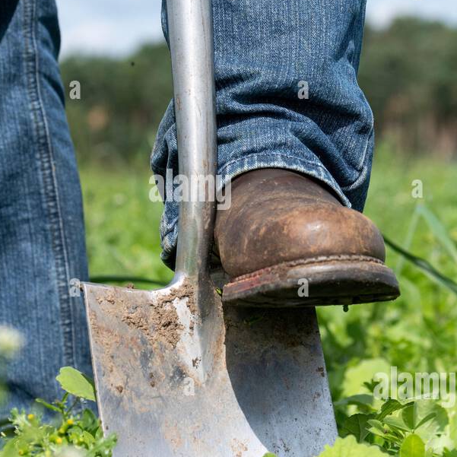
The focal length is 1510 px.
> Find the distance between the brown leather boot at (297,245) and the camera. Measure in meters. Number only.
1.098
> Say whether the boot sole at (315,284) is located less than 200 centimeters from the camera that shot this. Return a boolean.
true
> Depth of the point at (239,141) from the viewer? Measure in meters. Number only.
1.202
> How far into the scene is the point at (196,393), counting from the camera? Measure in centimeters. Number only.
120.9
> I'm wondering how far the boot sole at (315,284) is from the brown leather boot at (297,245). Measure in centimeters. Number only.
3.2
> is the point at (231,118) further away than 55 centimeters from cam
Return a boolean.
true
